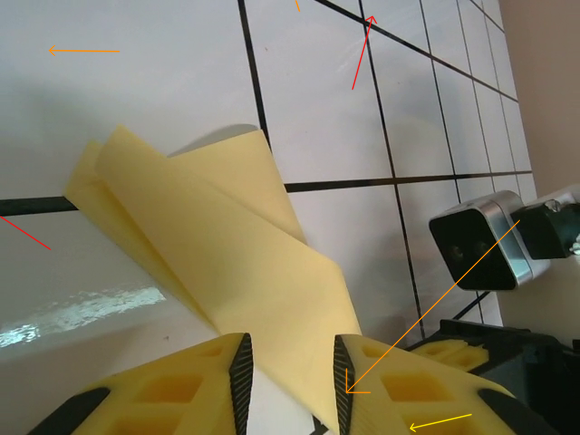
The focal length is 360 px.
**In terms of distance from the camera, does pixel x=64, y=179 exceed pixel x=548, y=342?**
No.

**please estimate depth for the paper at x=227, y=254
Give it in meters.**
0.124 metres.

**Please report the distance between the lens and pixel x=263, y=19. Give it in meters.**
0.156 metres.

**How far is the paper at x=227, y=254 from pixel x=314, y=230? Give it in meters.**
0.050 metres.

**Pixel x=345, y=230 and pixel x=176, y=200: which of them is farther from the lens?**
Pixel x=345, y=230.

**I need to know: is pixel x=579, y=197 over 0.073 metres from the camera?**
Yes.

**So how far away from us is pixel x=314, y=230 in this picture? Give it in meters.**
0.160 metres.

